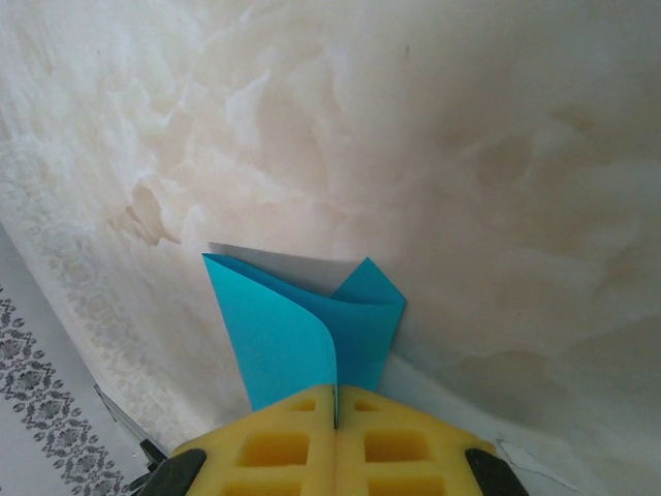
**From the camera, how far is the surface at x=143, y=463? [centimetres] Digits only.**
71.6

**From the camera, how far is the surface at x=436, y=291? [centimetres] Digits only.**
8.5

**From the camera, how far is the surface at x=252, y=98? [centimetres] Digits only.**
9.5

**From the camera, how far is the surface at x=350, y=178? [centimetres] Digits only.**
8.6

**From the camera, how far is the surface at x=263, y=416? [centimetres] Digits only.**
7.4

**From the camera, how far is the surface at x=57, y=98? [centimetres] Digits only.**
18.3

